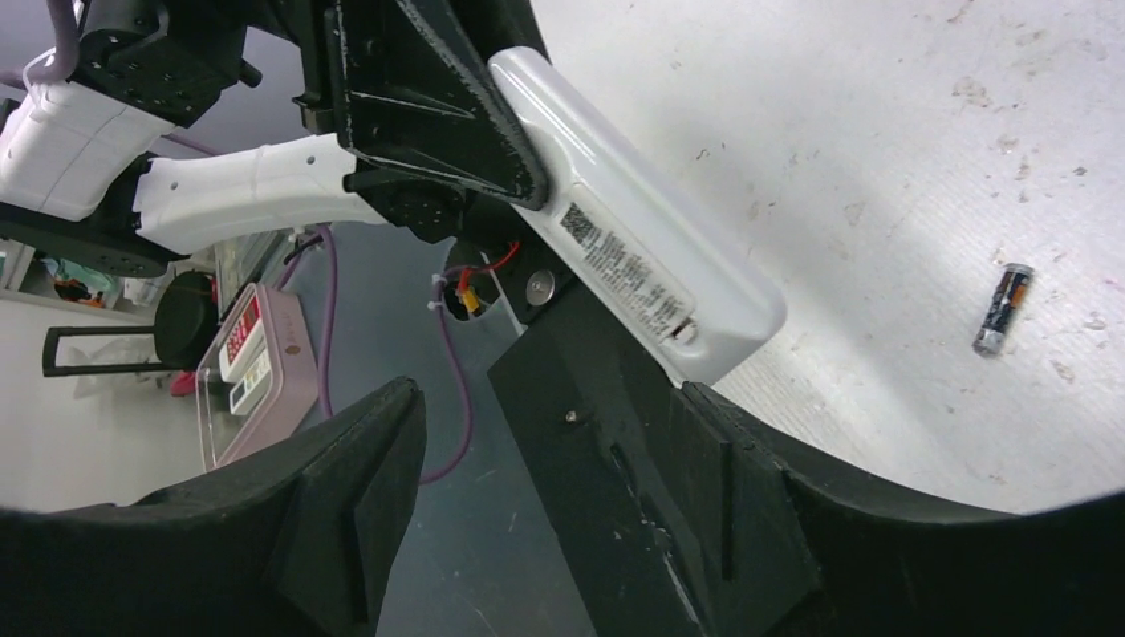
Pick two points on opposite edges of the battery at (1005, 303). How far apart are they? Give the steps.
Actual size ≈ 4.4 cm
Edge pixels: (984, 354), (1022, 264)
Size in the image = √((1022 - 984)² + (354 - 264)²) = 98 px
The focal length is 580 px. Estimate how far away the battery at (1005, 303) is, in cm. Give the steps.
Distance = focal length · actual size / size in the image = 580 · 4.4 / 98 = 26.0 cm
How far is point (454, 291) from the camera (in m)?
0.532
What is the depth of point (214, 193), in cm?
42.6
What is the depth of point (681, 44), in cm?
43.0
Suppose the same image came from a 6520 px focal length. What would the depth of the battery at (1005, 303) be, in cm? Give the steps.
Distance = focal length · actual size / size in the image = 6520 · 4.4 / 98 = 292.7 cm
